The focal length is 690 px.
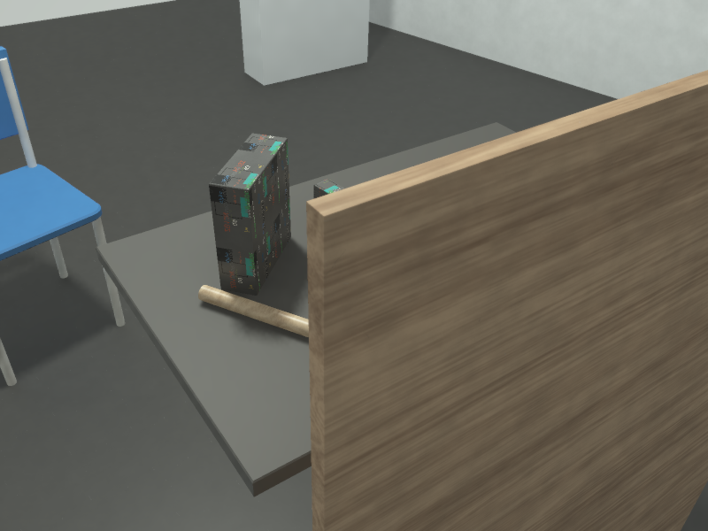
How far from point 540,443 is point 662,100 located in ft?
1.360

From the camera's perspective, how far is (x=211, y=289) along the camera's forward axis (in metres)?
1.044

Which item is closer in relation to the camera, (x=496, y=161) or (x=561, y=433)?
(x=496, y=161)

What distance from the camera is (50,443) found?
1928mm

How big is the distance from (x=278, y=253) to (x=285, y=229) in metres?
0.045

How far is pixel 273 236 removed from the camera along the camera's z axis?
1104mm

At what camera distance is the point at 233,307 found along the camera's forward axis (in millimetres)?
1026

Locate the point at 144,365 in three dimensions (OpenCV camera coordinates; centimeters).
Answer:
(-66.6, 32.0, 218.0)

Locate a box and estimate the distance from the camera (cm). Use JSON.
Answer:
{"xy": [251, 212], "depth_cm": 98.8}

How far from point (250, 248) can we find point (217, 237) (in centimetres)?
5.4

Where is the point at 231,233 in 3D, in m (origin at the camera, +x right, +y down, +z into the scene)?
(-0.181, -0.048, 1.013)

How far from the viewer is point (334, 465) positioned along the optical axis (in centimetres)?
55.7

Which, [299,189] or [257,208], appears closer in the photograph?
[257,208]

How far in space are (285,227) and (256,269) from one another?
0.137 metres

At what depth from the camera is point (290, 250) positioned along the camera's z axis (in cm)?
117.6

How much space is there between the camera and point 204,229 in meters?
1.219

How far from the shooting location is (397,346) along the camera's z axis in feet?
1.711

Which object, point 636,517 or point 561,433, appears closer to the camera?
point 561,433
